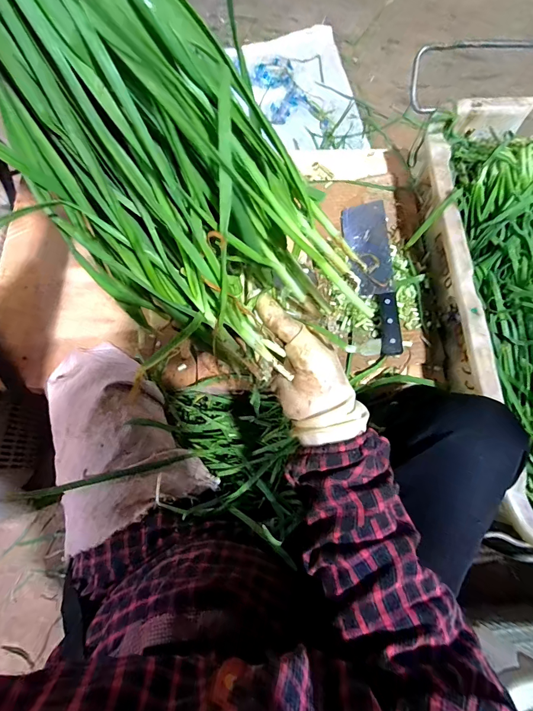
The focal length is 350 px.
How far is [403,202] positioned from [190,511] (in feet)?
1.97

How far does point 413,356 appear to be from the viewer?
1.759 ft

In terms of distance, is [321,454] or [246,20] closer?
[321,454]

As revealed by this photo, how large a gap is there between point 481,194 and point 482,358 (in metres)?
0.28

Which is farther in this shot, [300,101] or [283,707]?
[300,101]

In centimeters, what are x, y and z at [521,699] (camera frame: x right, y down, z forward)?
(25.6, 34.5, 35.2)

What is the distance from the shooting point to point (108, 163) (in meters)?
0.20

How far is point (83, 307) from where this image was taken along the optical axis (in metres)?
0.57

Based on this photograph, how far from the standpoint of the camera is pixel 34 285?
22.68 inches

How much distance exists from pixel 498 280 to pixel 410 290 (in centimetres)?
12.5

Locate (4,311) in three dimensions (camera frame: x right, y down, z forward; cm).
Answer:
(-41.7, -7.0, 55.9)

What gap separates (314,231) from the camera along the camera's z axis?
276 millimetres

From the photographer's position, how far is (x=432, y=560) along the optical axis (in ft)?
1.20

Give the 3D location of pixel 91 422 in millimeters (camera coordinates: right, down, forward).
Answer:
(-213, 81, 427)

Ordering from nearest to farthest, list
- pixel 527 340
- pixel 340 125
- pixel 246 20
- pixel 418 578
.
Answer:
pixel 418 578
pixel 527 340
pixel 340 125
pixel 246 20

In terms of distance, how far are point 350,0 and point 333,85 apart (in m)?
0.35

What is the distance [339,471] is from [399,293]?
0.36m

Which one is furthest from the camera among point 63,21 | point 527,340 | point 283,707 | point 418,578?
point 527,340

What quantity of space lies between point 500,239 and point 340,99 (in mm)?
729

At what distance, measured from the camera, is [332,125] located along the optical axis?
973 millimetres

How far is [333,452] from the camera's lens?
0.29 meters

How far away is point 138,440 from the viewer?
447 millimetres

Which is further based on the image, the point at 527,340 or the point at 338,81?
the point at 338,81
